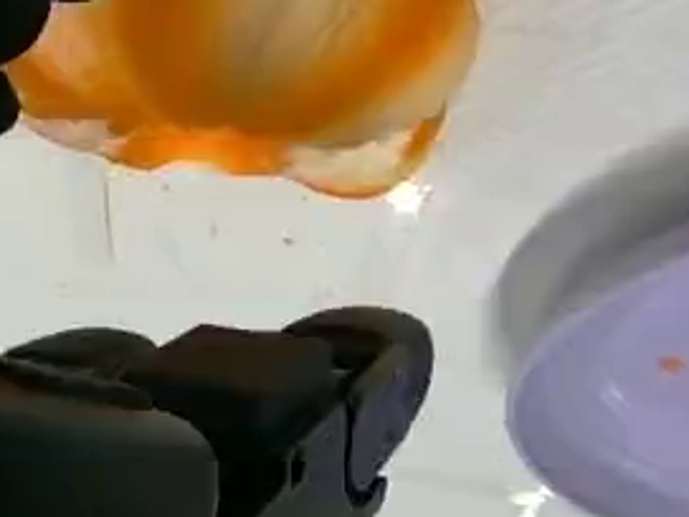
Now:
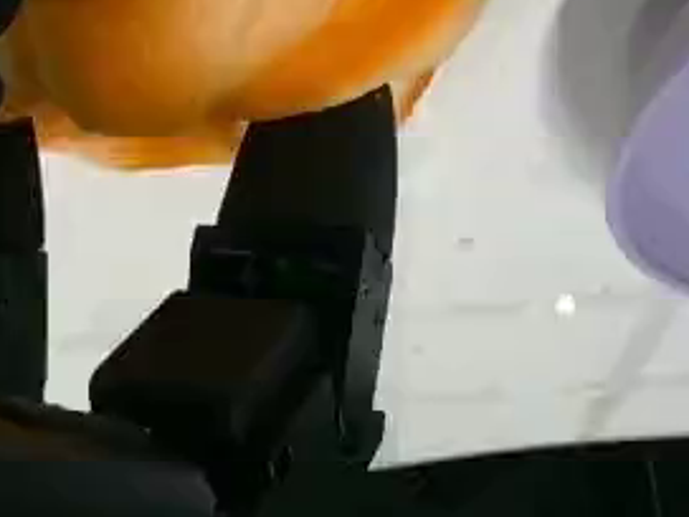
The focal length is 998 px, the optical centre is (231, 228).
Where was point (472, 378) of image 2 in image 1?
out of view
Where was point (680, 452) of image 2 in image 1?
out of view
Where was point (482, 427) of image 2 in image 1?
out of view
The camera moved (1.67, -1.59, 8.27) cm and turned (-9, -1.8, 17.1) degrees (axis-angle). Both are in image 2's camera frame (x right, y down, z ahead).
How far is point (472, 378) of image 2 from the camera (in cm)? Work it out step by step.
Match in image 1: out of view, so can't triangulate
Depth by eye ≈ 35.4 cm
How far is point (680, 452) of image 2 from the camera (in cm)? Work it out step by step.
Match in image 1: out of view, so can't triangulate
Depth by eye ≈ 66.7 cm
